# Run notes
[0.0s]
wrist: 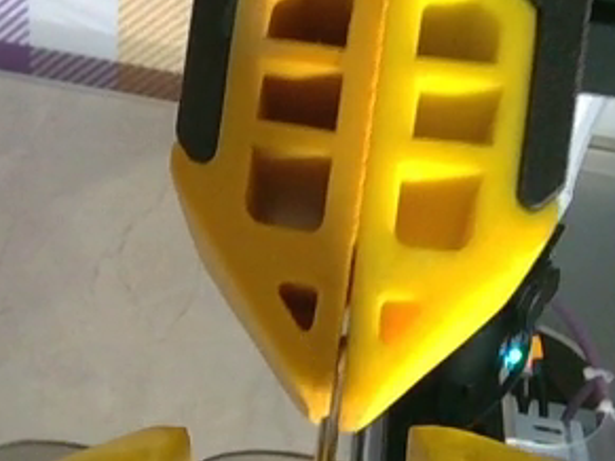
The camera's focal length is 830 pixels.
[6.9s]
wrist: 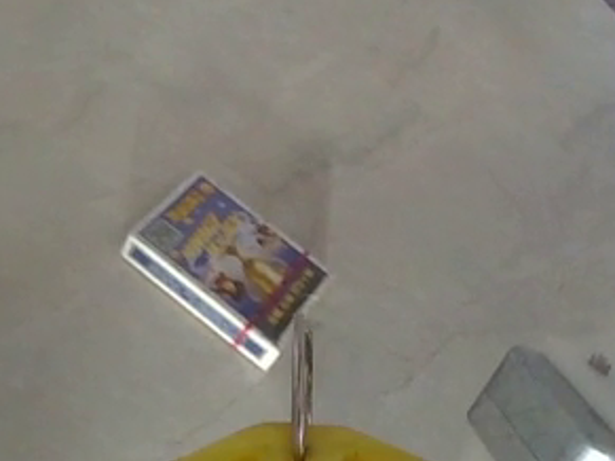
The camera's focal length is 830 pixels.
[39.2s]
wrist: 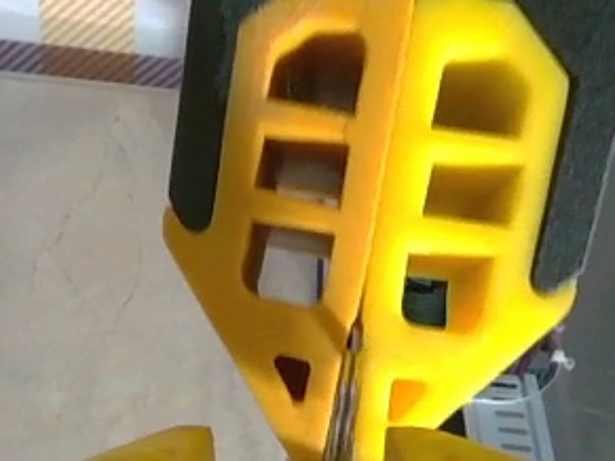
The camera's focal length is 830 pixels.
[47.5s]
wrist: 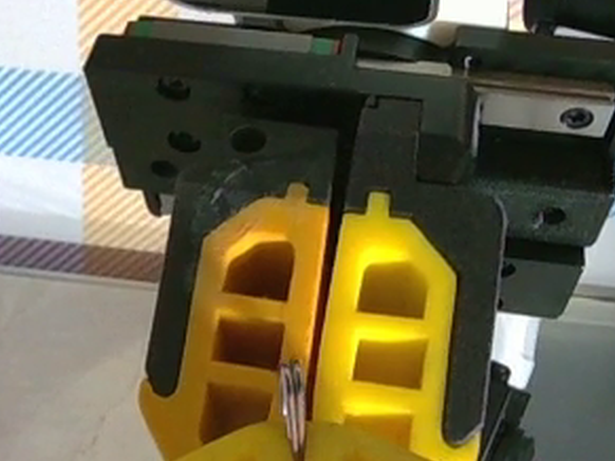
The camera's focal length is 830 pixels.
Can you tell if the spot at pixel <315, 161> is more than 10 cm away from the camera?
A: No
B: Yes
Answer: B
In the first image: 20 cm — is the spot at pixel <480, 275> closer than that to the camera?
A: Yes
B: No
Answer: A
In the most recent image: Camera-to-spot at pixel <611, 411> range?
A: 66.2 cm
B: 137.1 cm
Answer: A
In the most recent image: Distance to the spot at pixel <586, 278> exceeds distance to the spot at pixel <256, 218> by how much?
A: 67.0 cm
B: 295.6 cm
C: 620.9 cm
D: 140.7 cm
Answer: A
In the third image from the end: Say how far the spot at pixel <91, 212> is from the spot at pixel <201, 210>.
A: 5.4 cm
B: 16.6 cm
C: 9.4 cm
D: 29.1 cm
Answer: A
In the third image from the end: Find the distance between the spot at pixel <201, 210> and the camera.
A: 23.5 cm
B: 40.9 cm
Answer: B
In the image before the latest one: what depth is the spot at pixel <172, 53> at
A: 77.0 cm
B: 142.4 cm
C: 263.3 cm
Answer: A
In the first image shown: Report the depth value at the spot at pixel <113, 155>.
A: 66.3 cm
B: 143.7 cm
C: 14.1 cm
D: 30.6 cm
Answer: A
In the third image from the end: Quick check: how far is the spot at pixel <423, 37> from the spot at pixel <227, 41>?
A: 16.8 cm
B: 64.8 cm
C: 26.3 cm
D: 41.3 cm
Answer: A
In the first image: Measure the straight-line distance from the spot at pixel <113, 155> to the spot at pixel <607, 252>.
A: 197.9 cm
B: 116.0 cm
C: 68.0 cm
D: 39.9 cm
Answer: D
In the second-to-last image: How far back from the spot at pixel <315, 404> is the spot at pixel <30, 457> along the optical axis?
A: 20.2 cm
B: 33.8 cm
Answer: B
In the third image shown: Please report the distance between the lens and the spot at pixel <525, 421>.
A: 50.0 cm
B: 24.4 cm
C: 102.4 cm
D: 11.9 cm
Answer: A
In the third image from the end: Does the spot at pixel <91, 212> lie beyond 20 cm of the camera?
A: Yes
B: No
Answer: A
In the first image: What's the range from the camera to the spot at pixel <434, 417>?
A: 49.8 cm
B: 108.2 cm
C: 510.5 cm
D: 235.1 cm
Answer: A
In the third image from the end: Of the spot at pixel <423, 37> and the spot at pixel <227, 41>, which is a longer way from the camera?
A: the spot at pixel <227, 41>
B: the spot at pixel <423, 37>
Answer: B
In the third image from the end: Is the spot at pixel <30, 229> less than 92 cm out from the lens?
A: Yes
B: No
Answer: A
